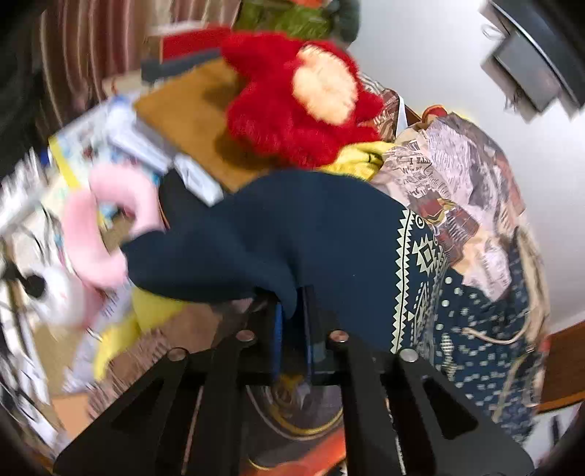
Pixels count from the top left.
the surface at (x=340, y=81) camera distance (millimeters) = 269
the surface at (x=471, y=293) z distance from camera (millimeters) = 233
d(the surface at (x=263, y=415), the surface at (x=471, y=293)) (millimeters) = 301
the surface at (x=324, y=364) camera range (millimeters) = 66
